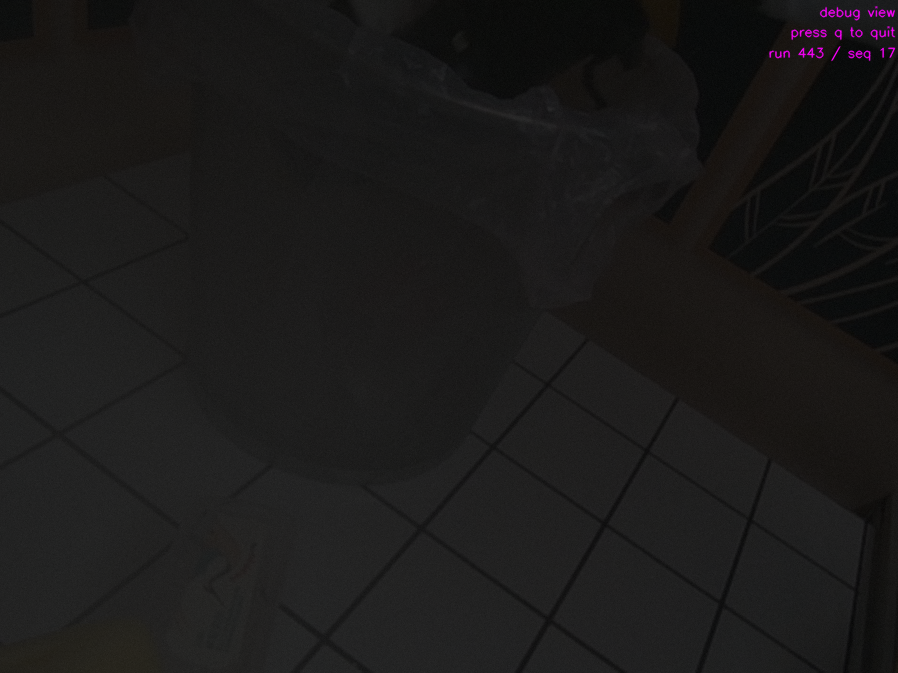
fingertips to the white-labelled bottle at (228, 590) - 11.6in
